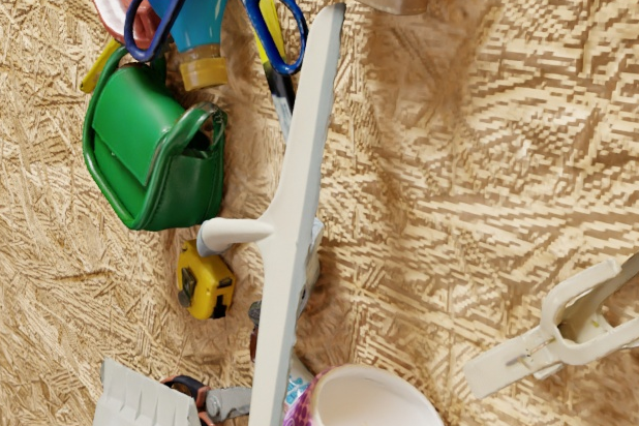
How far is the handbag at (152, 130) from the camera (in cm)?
72.4
